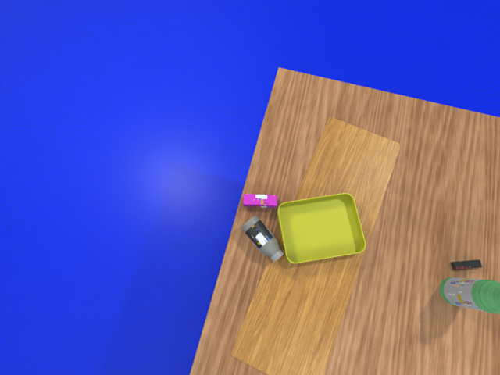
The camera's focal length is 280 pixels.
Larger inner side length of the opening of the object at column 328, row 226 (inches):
7
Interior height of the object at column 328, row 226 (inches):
1
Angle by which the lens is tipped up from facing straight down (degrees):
15
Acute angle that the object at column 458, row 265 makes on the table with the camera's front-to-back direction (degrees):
86
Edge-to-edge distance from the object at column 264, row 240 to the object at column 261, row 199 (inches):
1
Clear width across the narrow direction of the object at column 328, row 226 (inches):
6
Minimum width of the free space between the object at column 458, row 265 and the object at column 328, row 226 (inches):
8
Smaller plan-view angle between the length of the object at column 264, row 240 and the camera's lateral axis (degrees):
51
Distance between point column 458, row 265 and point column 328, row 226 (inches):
12
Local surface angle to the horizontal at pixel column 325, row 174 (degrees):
0
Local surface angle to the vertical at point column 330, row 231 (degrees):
90
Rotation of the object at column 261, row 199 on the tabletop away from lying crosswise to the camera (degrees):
2
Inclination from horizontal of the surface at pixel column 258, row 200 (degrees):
2
